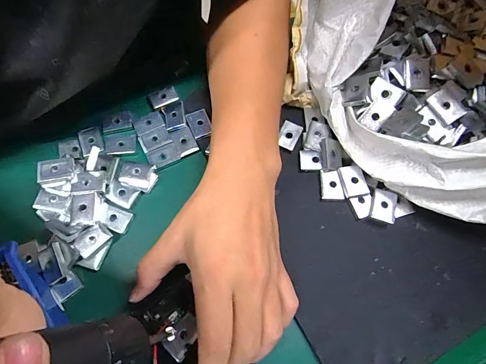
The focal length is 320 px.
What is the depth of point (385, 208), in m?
0.270
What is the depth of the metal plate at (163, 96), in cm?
32.2
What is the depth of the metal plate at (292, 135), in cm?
30.0
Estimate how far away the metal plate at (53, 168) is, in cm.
27.3
